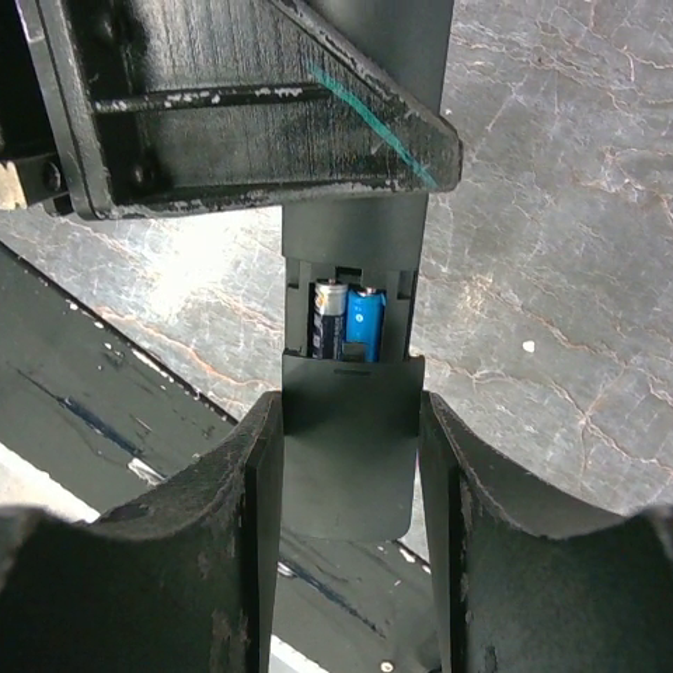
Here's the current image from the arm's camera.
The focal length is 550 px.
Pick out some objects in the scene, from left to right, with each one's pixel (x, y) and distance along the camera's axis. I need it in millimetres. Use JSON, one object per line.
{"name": "black battery", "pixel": [330, 297], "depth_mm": 152}
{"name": "blue battery", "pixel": [365, 314], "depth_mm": 153}

